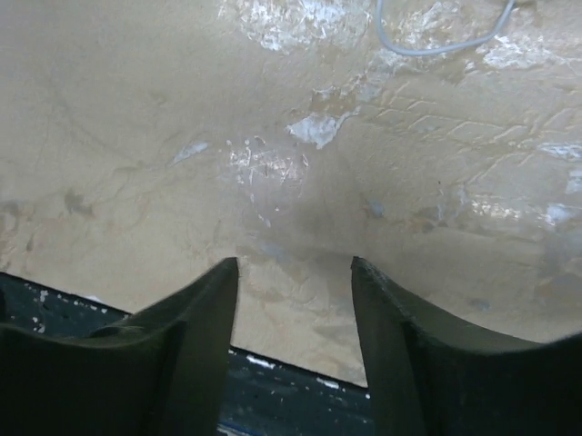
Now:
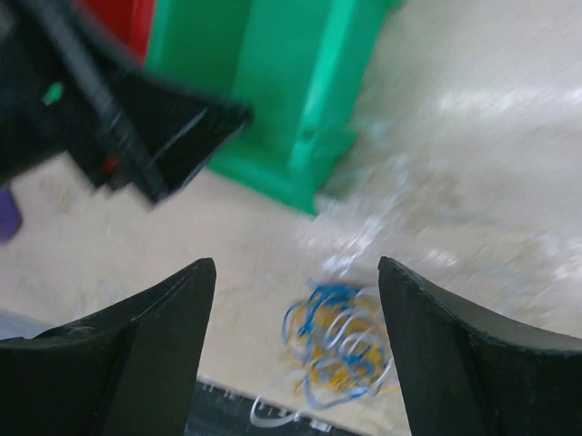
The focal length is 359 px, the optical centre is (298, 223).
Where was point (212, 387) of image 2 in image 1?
[107, 310]
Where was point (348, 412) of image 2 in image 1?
[303, 346]
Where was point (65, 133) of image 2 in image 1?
out of view
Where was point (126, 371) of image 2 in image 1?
on the gripper
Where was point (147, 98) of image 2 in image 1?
out of view
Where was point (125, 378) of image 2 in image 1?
on the gripper
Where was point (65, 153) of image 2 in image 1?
moved
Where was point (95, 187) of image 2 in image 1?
moved
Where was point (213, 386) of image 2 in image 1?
[108, 309]
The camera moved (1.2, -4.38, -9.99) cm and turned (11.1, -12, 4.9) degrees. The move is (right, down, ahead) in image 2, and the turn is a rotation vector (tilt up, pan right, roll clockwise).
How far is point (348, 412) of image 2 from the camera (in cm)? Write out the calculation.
Match in image 1: (303, 346)
Lens distortion: small
With the camera's turn undone = (303, 346) rotated by (-11.1, 12, -4.9) degrees = (399, 431)
Parallax in x = 399 - 348 = 51 px
Pixels from centre = 399 - 298 = 101 px
Depth = (focal length · move right - pixels from centre · move ahead) / parallax = (359 · 1.2 - 101 · (-9.99)) / 51 = (430.8 - (-1008.99)) / 51 = 1439.79 / 51 = 28.2 cm
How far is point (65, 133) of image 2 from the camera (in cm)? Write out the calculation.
Match in image 1: out of view, so can't triangulate
Depth ≈ 16.3 cm
